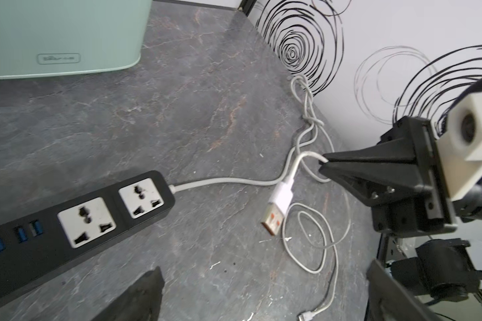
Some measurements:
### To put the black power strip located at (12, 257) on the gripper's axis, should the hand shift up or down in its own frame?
In the gripper's frame, pointing straight at the black power strip located at (12, 257) requires the gripper to move down.

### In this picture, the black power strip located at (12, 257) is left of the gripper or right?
The lateral correction needed for the black power strip is to the left.

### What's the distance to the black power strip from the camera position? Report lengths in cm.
Relative to the camera, the black power strip sits at a depth of 16.7 centimetres.

